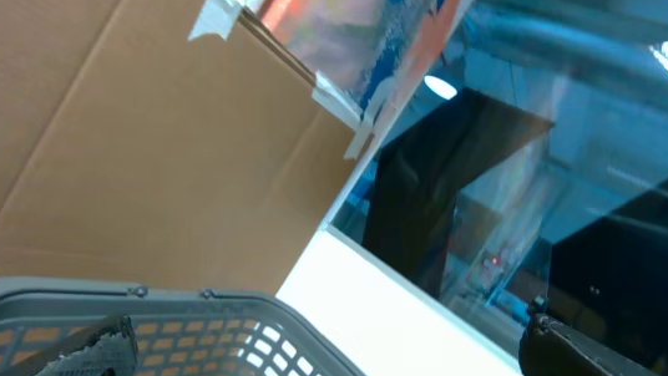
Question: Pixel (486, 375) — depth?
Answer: 73.9 centimetres

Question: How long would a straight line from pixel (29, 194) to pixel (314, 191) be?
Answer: 50.5 centimetres

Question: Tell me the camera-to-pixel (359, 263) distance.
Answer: 89.5 centimetres

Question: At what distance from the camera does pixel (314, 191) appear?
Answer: 84.2 centimetres

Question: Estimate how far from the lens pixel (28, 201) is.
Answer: 43.3 centimetres

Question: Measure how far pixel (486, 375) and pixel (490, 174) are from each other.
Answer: 39.0 centimetres

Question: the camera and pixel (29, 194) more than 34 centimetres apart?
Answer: yes

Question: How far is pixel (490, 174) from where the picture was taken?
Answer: 84.9 centimetres

